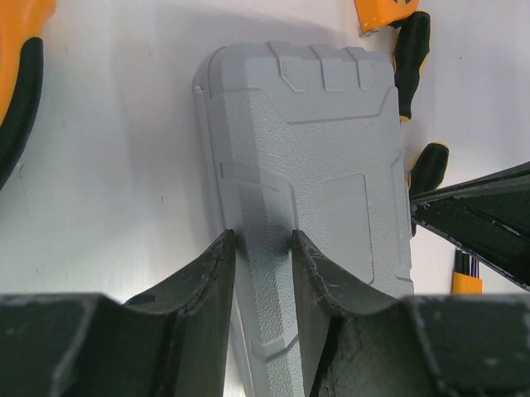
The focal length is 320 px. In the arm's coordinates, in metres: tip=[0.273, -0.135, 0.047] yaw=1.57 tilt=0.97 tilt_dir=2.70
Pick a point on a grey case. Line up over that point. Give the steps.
Grey case: at (299, 121)
Going straight down, the gripper lands at: (262, 239)
Error right in the picture ≈ 0.015 m
Error up in the picture ≈ 0.054 m
Picture right, in the arm's axes = (cos(yaw), sin(yaw)) = (cos(1.57), sin(1.57)) = (0.001, 1.000)
Picture up, in the arm's axes = (-sin(yaw), cos(yaw)) = (-1.000, 0.001)
Move = error right · picture right + error up · picture up = 0.015 · (0.001, 1.000) + 0.054 · (-1.000, 0.001) = (-0.054, 0.015) m
New position = tip + move = (0.273, -0.135) + (-0.054, 0.015) = (0.219, -0.120) m
Length of the move = √((-0.054)² + 0.015²) = 0.056 m
Already lined up (within 0.02 m)? 0.056 ≥ 0.02, so no
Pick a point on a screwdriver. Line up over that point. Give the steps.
Screwdriver: at (427, 173)
Going straight down, the gripper lands at: (262, 239)
Error right in the picture ≈ 0.175 m
Error up in the picture ≈ 0.035 m
Picture right, in the arm's axes = (cos(yaw), sin(yaw)) = (cos(1.57), sin(1.57)) = (0.001, 1.000)
Picture up, in the arm's axes = (-sin(yaw), cos(yaw)) = (-1.000, 0.001)
Move = error right · picture right + error up · picture up = 0.175 · (0.001, 1.000) + 0.035 · (-1.000, 0.001) = (-0.035, 0.175) m
New position = tip + move = (0.273, -0.135) + (-0.035, 0.175) = (0.238, 0.040) m
Length of the move = √((-0.035)² + 0.175²) = 0.178 m
Already lined up (within 0.02 m)? 0.178 ≥ 0.02, so no
